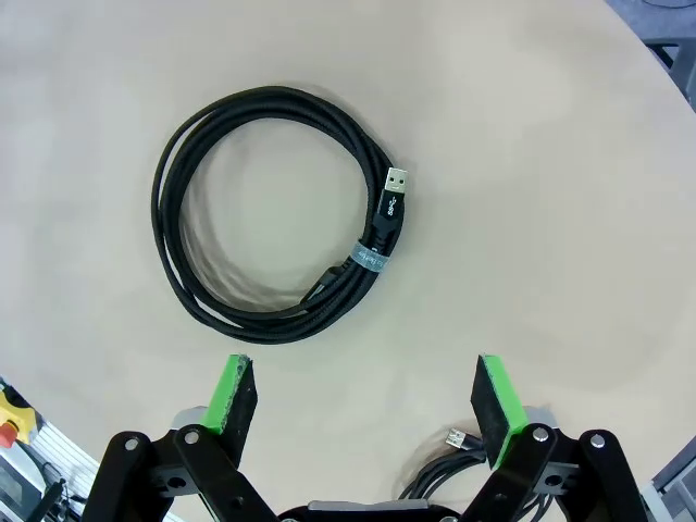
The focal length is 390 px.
Of the pair the spot at pixel [538, 434] and the spot at pixel [499, 214], the one farther out is the spot at pixel [499, 214].
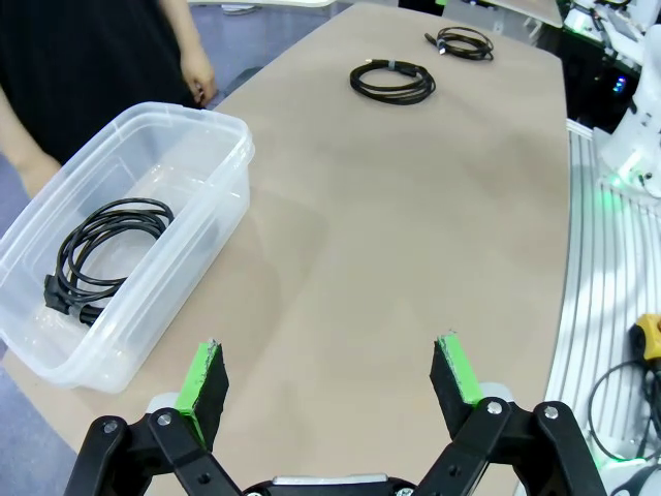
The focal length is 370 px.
Of the pair the spot at pixel [97, 156] and the spot at pixel [366, 94], the one farther out is the spot at pixel [366, 94].
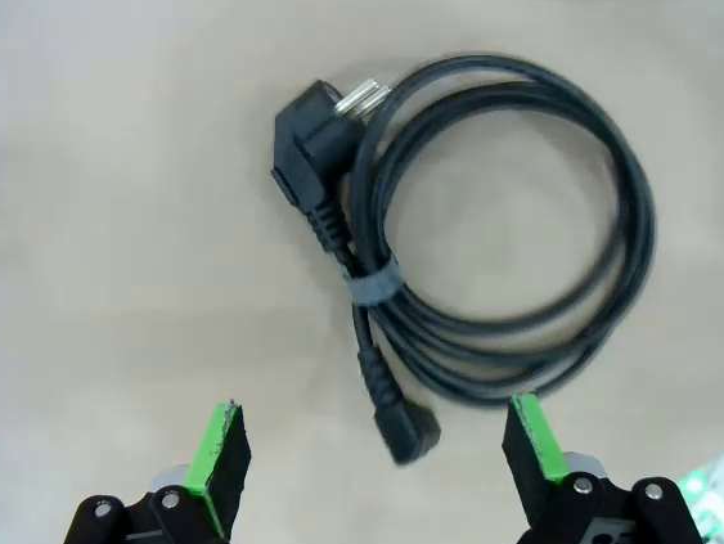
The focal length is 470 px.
Of the pair the spot at pixel [563, 448] and the spot at pixel [265, 138], the one farther out is the spot at pixel [563, 448].
